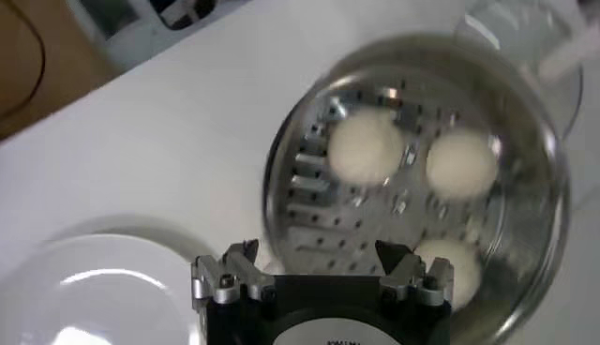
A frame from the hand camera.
Measured from the camera, the farther of the tray @ x=323, y=220 and pixel x=173, y=60 is pixel x=173, y=60.
Measured from the camera, the farther of pixel x=280, y=55 and pixel x=534, y=287 is pixel x=280, y=55.
Measured from the camera, the farther of pixel x=402, y=221 and pixel x=425, y=15 is pixel x=425, y=15.
